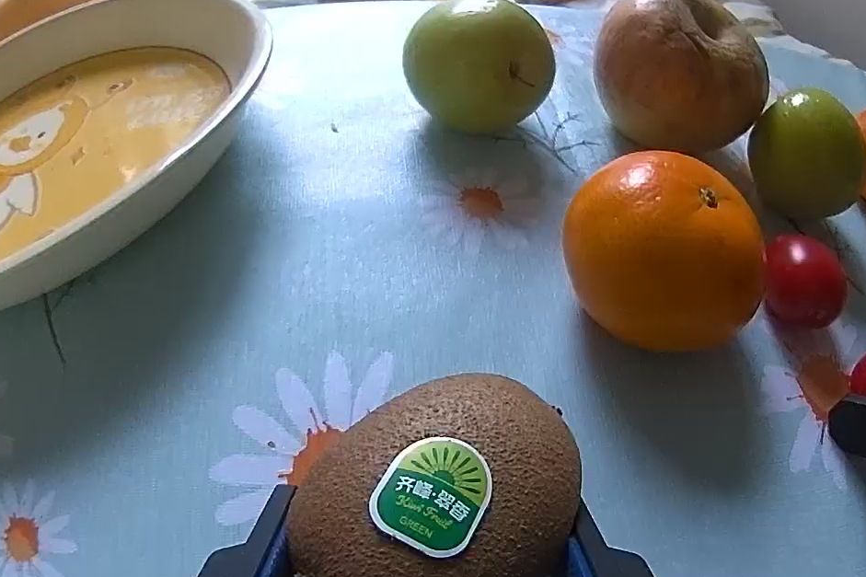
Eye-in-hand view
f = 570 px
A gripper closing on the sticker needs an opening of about 1.8 centimeters.
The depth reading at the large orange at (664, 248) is 12.4 centimeters.
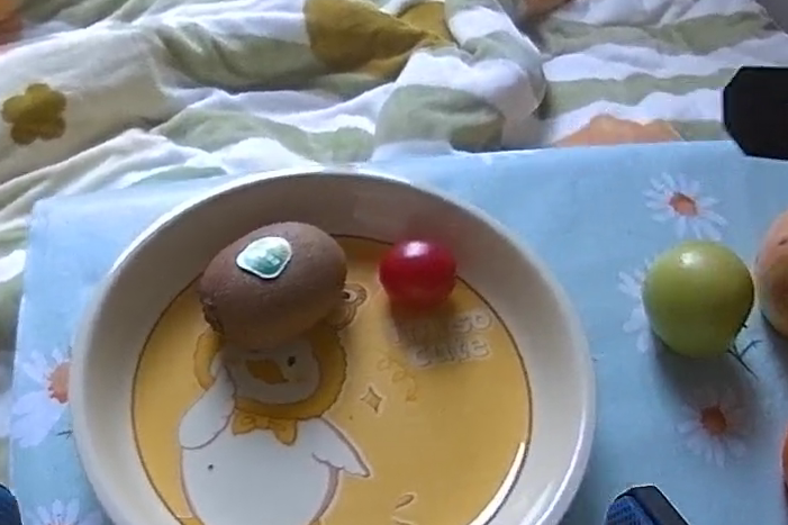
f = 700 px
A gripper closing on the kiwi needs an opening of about 6.2 centimeters.
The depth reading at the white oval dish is 31.8 centimeters.
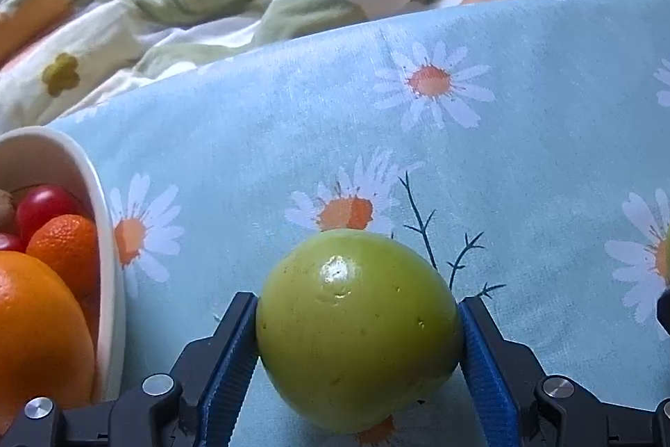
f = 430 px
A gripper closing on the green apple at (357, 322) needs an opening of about 5.0 centimeters.
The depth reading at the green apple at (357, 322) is 9.2 centimeters.
